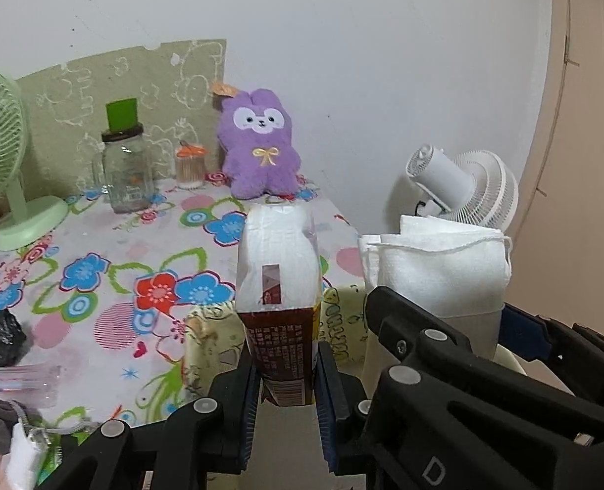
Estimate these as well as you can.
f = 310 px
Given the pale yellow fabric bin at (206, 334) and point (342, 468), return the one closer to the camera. point (342, 468)
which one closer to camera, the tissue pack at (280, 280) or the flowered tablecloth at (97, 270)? the tissue pack
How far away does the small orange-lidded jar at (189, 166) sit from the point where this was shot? 51.3 cm
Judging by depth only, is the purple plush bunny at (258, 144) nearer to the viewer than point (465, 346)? no
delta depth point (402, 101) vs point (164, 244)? 28.5 cm
